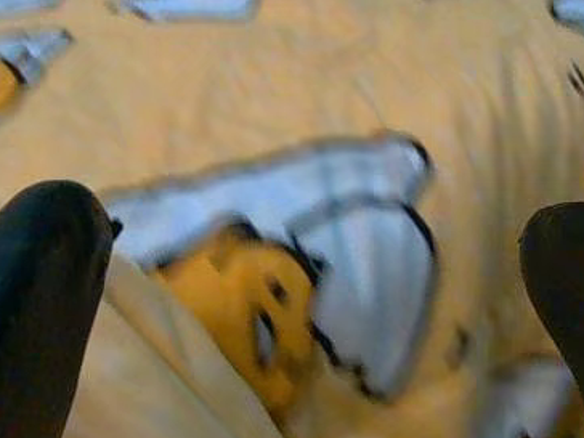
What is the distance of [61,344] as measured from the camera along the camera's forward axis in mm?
83

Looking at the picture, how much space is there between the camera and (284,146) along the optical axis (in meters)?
0.375

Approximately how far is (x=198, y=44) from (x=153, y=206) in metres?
0.176

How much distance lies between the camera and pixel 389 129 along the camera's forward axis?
0.393 metres

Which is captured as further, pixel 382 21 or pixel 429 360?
pixel 382 21

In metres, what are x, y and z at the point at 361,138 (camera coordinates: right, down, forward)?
(0.041, -0.048, 0.386)

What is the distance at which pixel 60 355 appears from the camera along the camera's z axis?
0.082 metres

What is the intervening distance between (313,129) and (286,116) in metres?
0.020

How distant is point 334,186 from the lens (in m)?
0.363

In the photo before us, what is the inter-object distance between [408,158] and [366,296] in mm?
87

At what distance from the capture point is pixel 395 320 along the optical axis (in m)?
0.365

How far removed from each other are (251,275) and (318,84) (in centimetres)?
15.4

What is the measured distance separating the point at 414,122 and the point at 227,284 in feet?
0.527

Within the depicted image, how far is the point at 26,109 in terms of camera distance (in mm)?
399

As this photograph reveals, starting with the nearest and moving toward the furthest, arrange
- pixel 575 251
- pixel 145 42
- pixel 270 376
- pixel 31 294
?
pixel 31 294, pixel 575 251, pixel 270 376, pixel 145 42

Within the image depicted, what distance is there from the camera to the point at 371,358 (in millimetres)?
362

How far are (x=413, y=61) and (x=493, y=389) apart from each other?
231mm

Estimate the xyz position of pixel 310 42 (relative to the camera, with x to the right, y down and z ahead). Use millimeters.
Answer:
(13, -127, 461)

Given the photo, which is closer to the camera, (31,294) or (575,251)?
(31,294)

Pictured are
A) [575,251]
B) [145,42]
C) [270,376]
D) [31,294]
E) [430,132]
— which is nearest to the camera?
[31,294]

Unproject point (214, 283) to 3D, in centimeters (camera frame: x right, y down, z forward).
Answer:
(-3.8, 3.1, 31.8)

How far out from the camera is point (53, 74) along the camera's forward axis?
1.425 ft

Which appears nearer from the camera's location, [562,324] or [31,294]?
[31,294]
